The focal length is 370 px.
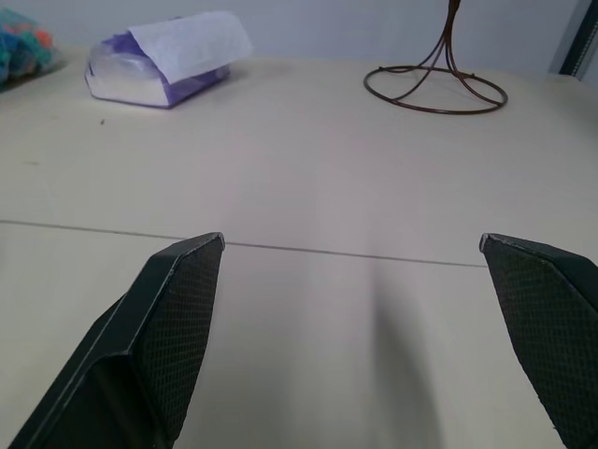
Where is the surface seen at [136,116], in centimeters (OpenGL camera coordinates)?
(-15.3, 10.4, -35.5)

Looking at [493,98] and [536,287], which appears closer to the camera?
[536,287]

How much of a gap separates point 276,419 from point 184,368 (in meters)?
0.076

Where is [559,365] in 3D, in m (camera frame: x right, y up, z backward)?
(0.051, -0.027, -0.070)

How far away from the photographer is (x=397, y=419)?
5.37 inches

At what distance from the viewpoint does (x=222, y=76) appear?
45.1 centimetres

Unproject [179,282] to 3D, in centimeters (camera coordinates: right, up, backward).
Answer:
(-2.2, -1.1, -7.1)

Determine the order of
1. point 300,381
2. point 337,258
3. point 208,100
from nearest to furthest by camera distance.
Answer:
1. point 300,381
2. point 337,258
3. point 208,100

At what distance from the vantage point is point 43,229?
218 millimetres

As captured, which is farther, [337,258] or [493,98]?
[493,98]

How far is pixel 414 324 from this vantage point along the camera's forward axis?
171 mm

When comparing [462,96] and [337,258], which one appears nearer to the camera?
[337,258]

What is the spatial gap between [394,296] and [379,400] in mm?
55

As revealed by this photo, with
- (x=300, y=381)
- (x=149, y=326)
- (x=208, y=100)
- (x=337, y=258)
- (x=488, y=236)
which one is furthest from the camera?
(x=208, y=100)

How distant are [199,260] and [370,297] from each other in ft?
0.394

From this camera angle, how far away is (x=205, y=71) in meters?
0.388

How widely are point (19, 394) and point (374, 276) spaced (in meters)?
0.161

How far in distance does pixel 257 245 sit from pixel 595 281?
16.3cm

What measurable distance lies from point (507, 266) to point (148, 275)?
0.266ft

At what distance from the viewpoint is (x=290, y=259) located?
7.98 inches

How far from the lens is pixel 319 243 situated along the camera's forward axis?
21.4cm

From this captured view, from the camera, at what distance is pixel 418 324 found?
170mm

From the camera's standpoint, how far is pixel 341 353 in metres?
0.158
